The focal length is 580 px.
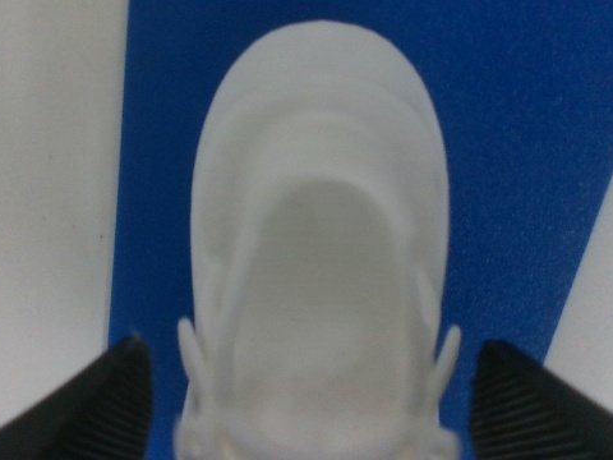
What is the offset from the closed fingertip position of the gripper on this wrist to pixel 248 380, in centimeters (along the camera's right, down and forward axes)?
(-1.2, 0.1, 0.9)

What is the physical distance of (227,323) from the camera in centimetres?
12.5

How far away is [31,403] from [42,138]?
0.07m

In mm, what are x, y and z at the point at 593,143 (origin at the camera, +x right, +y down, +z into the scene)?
(56, -17, 118)

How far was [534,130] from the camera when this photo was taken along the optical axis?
4.63 inches

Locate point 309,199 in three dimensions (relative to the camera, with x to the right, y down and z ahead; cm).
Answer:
(0.1, -0.6, 11.6)

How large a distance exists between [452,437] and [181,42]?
0.11 metres

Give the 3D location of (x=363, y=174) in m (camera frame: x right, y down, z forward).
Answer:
(0.011, -0.011, 0.116)

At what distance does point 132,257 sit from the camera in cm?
12.8

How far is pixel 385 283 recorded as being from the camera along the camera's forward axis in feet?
0.40

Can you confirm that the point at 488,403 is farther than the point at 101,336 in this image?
No

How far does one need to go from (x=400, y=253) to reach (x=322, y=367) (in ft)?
0.10

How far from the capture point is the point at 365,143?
116mm

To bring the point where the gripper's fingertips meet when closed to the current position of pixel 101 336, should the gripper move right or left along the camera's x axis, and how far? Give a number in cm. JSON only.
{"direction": "left", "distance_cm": 4.8}

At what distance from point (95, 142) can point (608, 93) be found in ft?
0.34

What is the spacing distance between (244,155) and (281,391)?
53 mm

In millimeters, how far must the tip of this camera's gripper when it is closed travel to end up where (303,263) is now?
26

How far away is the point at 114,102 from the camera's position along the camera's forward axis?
0.12 m

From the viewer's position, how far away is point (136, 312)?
132 millimetres

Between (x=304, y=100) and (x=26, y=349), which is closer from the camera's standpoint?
(x=304, y=100)

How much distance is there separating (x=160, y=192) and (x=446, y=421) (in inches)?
3.28

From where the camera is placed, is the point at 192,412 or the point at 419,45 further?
the point at 192,412

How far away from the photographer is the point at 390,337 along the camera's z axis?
0.410 ft

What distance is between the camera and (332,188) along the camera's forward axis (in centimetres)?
11.6
